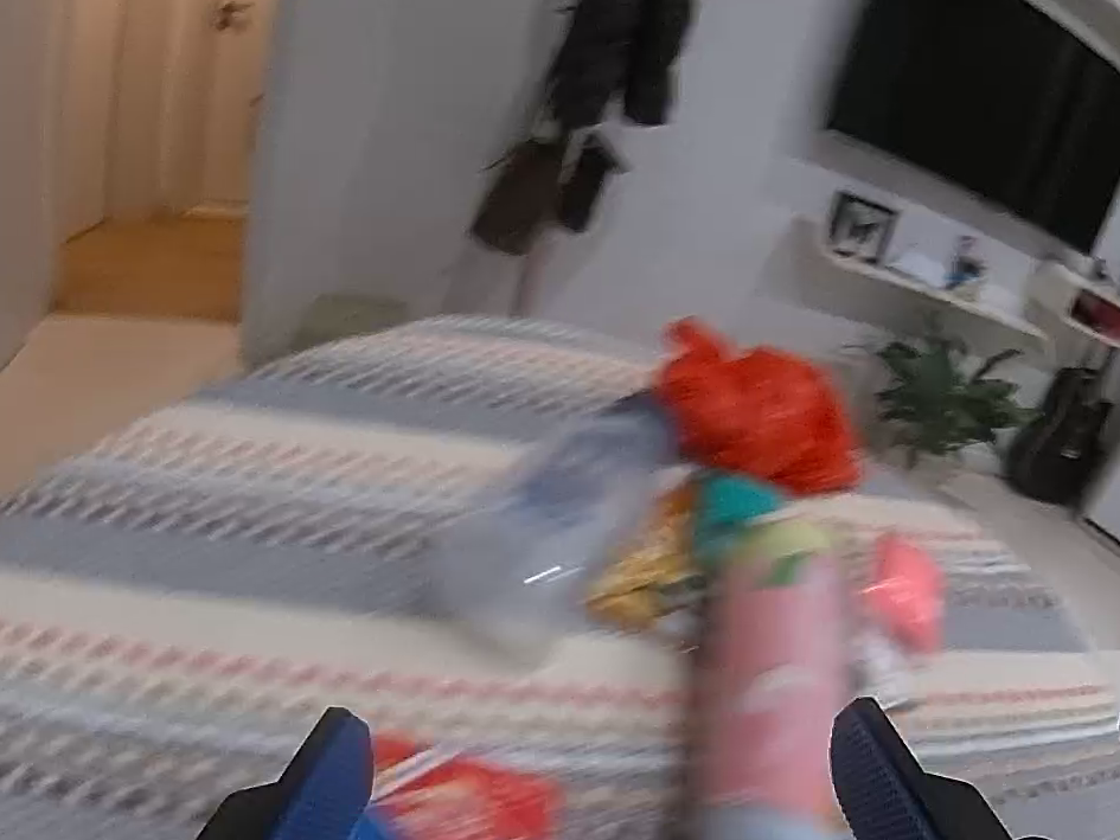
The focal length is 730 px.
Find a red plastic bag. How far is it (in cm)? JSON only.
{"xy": [760, 414], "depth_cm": 38.5}
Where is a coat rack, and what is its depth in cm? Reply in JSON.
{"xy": [641, 17], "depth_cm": 105.6}
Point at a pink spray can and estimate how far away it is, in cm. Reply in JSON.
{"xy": [766, 751], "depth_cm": 20.7}
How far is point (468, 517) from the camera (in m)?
0.25
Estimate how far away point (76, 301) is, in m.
1.82
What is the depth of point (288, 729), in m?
0.22
